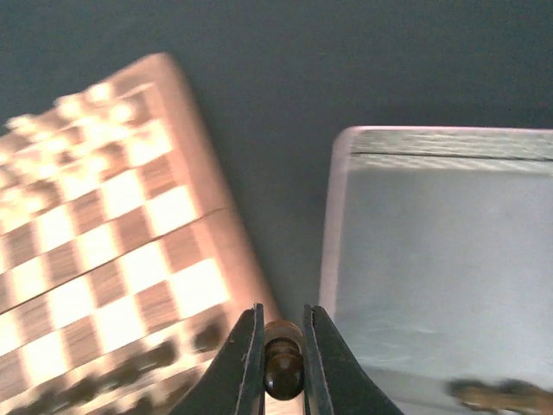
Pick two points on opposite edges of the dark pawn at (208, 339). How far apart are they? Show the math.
Actual size ≈ 2.1 cm
Opposite edges: (196, 350), (220, 329)
Apparent size = √((220 − 196)² + (350 − 329)²) = 32 px
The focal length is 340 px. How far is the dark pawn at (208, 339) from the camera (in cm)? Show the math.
Depth = focal length × actual size / apparent size = 340 × 2.1 / 32 = 22.3 cm
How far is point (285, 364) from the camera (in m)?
0.084
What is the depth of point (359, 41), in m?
0.264
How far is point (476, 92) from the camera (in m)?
0.238
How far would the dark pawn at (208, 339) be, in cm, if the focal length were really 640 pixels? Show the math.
Depth = focal length × actual size / apparent size = 640 × 2.1 / 32 = 42.0 cm
